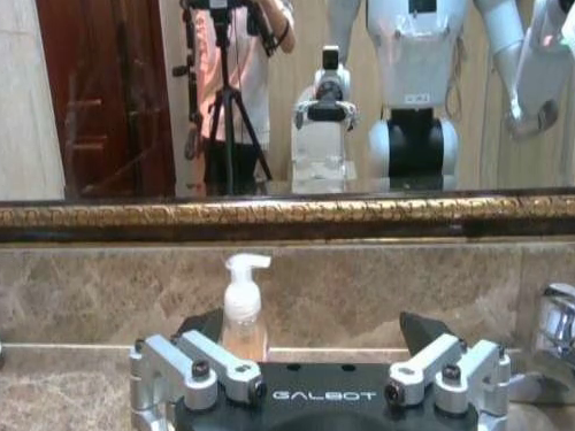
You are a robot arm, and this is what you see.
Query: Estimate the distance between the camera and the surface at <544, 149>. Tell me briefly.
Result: The surface at <544, 149> appears at a camera distance of 84.5in.
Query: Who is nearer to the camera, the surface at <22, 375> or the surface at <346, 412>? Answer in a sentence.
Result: Of the surface at <22, 375> and the surface at <346, 412>, the one in front from the camera's view is the surface at <346, 412>.
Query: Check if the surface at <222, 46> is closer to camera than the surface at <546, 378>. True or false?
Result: False
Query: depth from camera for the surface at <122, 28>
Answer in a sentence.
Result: The distance from the camera to the surface at <122, 28> is 67.1in.
